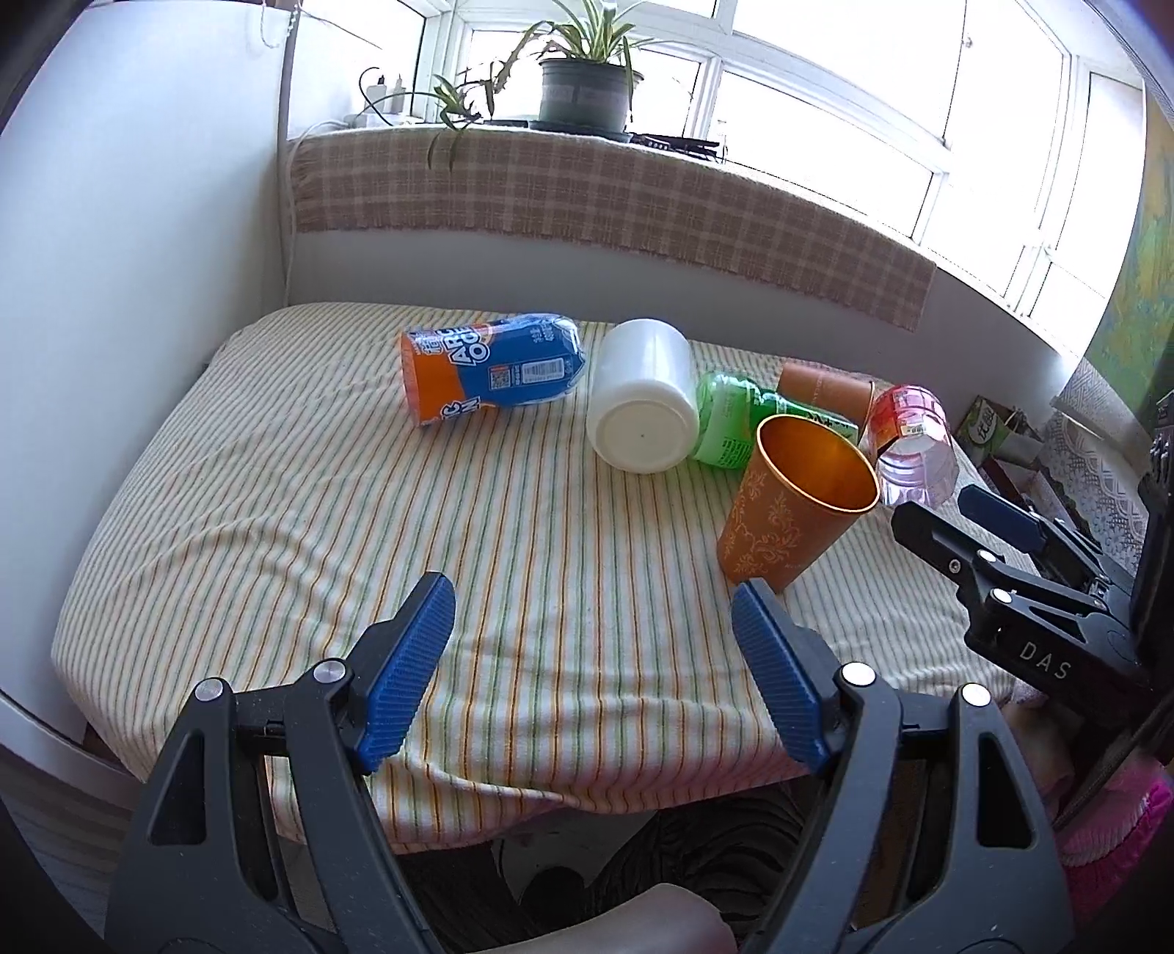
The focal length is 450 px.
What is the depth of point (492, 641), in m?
0.189
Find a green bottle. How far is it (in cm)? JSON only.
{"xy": [731, 405], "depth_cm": 27.1}
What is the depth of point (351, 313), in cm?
39.8
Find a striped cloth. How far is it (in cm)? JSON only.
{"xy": [287, 505], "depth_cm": 21.7}
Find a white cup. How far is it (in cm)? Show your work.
Pixel: (642, 405)
Opposite edges: (590, 395), (695, 395)
Size in pixels = 695 − 590 = 105 px
Actual size ≈ 6.2 cm
Depth = focal length × actual size / size in pixels = 450 × 6.2 / 105 = 26.6 cm
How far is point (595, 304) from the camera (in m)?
0.539
